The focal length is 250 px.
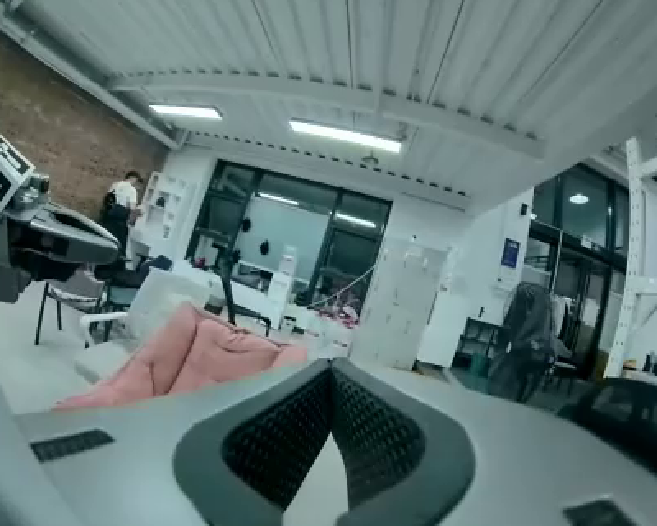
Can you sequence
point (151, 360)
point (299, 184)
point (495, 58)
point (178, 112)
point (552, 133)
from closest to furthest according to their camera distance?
1. point (151, 360)
2. point (495, 58)
3. point (552, 133)
4. point (178, 112)
5. point (299, 184)

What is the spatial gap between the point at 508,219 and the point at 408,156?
2.130 m

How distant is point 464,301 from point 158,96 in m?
5.397

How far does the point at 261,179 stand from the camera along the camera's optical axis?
445.7 centimetres

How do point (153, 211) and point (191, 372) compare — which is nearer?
point (191, 372)

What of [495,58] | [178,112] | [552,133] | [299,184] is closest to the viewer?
[495,58]

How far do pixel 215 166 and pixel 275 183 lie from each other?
1.279 meters

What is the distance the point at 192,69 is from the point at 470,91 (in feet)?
9.633

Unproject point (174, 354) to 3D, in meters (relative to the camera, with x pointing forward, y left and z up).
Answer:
(0.897, 0.616, -0.375)

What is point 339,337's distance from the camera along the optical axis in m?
3.397

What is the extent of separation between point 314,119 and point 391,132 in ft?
3.199

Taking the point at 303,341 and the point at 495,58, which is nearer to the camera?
the point at 495,58

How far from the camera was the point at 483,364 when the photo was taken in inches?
120.42

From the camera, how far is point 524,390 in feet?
3.579

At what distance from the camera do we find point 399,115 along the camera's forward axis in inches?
77.06

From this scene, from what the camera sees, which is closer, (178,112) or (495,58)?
(495,58)

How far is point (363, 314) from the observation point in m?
3.397

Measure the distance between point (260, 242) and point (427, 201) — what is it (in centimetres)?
297.9

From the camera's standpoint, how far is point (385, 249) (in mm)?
3394

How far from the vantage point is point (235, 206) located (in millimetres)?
4492

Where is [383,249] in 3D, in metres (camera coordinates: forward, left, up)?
(3.460, -0.777, 0.193)

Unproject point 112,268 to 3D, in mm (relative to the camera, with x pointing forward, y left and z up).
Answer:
(1960, 2055, -89)

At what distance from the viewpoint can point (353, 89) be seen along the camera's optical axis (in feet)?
6.564
